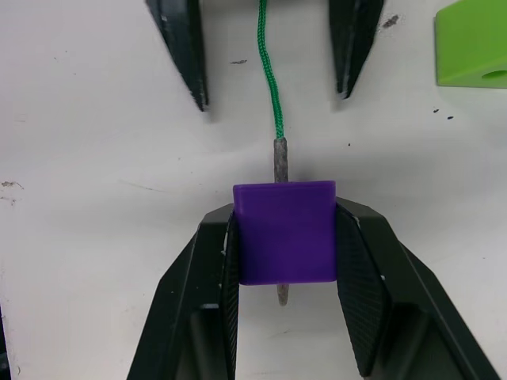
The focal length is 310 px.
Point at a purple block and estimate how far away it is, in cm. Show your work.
Location: (286, 219)
Edges: (284, 182), (288, 283)
Size in the image = sqrt((288 - 284)**2 + (283 - 182)**2) = 101 px
True size ~ 2.8 cm
Distance from the camera = focal length * true size / size in the image = 310 * 2.8 / 101 = 8.6 cm
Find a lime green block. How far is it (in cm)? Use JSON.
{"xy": [470, 27], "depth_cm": 10.9}
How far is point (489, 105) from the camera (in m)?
0.12
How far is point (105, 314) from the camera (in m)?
0.11
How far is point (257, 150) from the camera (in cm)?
11.2
